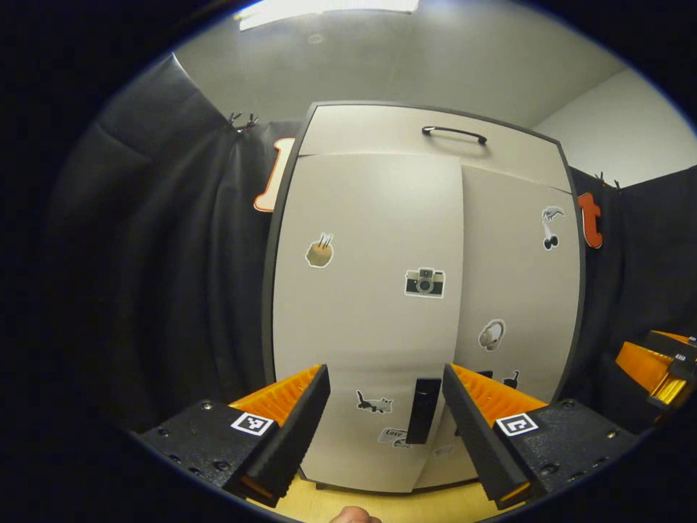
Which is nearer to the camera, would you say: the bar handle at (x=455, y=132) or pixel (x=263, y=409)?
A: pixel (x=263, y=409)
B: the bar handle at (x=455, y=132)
A
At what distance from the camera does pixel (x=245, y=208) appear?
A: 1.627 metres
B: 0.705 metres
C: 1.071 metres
B
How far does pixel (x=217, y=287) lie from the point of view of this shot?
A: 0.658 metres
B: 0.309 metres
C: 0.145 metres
A
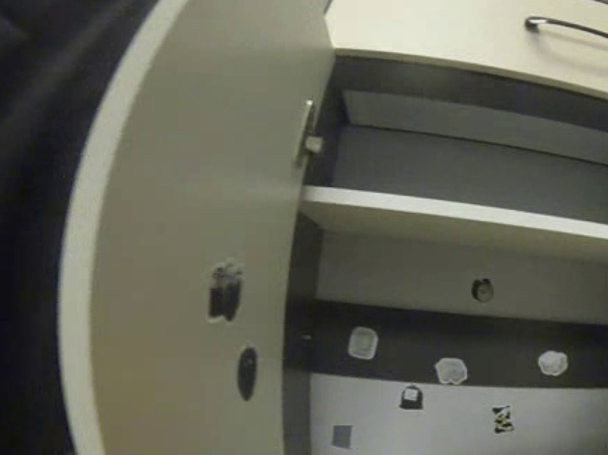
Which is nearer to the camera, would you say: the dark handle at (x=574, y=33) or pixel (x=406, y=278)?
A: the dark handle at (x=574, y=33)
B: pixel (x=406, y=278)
A
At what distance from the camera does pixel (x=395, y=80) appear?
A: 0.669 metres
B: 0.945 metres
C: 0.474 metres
C
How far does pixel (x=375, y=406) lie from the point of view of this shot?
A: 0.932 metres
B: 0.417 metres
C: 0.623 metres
C
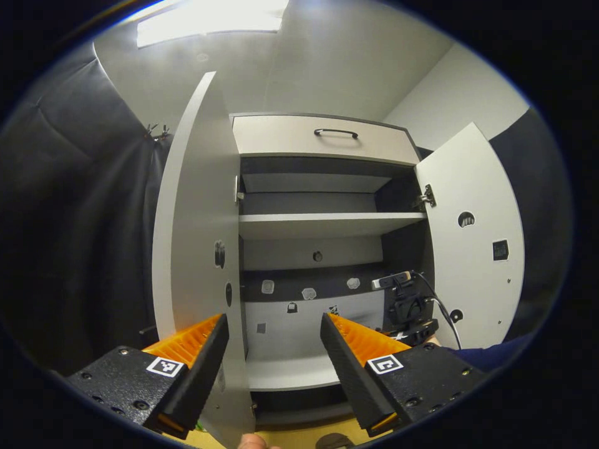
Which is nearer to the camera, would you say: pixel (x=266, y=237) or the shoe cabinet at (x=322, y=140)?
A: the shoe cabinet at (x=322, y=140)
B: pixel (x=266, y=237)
A
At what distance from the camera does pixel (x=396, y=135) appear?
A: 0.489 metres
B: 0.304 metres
A
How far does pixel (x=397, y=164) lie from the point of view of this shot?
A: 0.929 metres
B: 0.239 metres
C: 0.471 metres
C
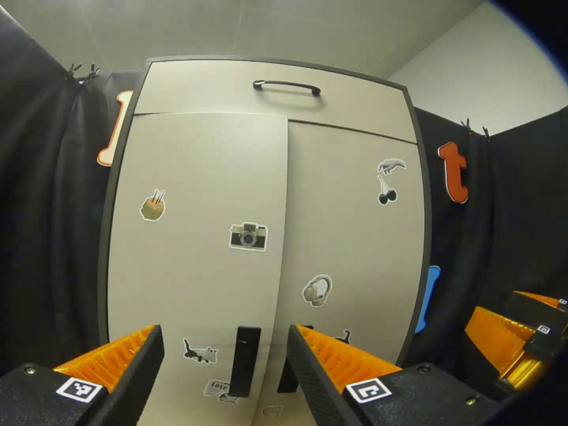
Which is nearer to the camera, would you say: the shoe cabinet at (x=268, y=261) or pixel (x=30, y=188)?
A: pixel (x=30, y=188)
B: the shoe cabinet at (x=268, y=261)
B
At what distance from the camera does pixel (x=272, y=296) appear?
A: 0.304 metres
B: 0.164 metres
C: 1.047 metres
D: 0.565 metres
A
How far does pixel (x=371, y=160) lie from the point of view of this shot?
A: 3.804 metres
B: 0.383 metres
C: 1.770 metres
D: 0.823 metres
B
